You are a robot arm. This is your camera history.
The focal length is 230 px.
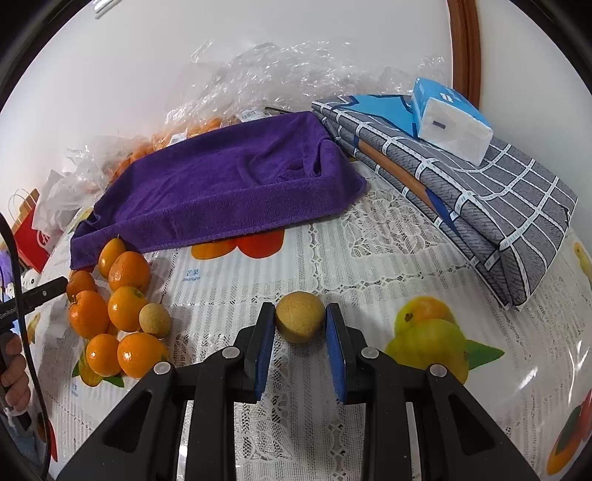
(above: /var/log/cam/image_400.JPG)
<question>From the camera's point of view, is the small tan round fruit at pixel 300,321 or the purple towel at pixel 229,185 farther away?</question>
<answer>The purple towel.</answer>
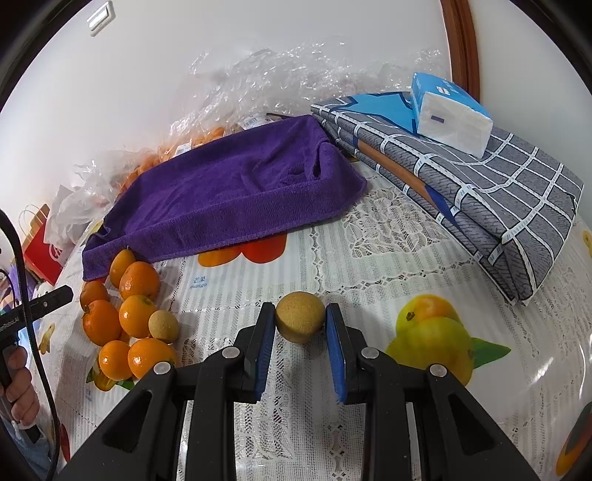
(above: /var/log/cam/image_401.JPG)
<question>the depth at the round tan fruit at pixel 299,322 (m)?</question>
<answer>It's about 0.108 m away.</answer>
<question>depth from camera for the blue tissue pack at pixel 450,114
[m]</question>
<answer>0.168 m from the camera.</answer>
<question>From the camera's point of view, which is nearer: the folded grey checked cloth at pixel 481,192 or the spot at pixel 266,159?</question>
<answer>The folded grey checked cloth at pixel 481,192.</answer>
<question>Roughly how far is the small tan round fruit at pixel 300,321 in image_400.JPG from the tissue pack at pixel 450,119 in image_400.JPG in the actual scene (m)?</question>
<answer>I get 0.246 m.</answer>
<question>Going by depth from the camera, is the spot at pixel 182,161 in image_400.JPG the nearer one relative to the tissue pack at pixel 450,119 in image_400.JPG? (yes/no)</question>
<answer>no</answer>
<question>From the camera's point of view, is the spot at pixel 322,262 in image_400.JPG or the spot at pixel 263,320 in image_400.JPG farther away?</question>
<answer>The spot at pixel 322,262 in image_400.JPG is deeper.</answer>
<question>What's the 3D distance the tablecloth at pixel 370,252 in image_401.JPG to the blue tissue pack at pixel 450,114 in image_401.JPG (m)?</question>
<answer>Somewhere around 0.182 m.</answer>
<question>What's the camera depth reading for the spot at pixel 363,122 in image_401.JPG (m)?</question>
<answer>It's about 0.200 m away.</answer>
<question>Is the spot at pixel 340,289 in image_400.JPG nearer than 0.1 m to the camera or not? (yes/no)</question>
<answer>no</answer>
